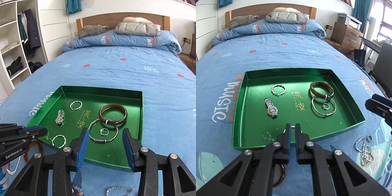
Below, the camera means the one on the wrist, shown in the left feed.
* **closest between the point at (165, 72) and the point at (134, 185):** The point at (134, 185).
* **the point at (67, 120) range from camera:** 27.5 cm.
* **the point at (131, 124) observed depth:** 23.5 cm.
* **line length the point at (134, 185) to the point at (31, 64):** 173.4 cm.
* **point-to-point distance the point at (131, 124)–the point at (76, 182):** 18.6 cm.
